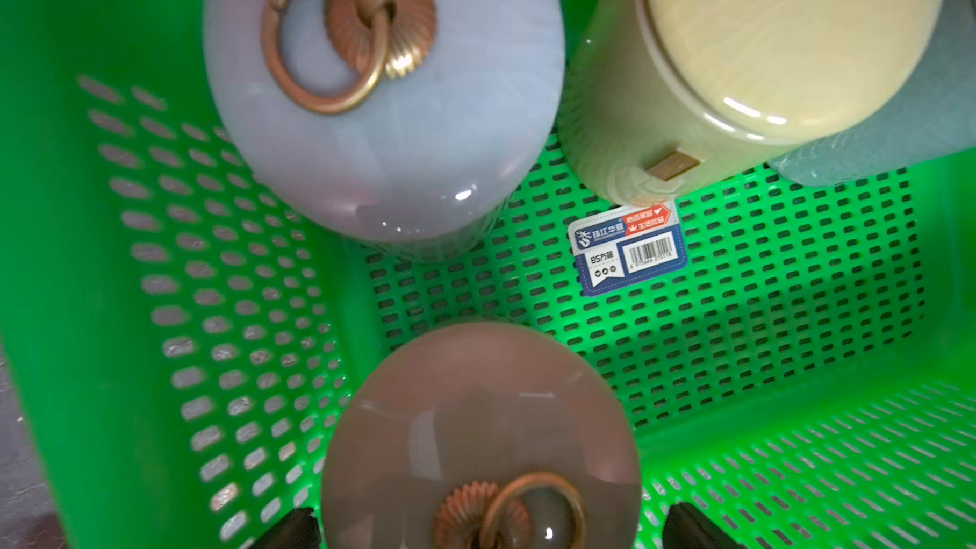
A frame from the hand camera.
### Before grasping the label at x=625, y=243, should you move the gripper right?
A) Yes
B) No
A

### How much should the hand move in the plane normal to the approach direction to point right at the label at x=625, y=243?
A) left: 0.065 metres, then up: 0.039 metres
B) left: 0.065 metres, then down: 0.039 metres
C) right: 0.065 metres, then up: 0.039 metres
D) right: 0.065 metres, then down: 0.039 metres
C

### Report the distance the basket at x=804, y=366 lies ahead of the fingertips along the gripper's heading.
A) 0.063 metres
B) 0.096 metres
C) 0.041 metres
B

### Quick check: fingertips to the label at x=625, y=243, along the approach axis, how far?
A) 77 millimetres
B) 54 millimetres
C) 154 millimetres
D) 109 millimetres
D

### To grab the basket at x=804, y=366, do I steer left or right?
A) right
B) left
A

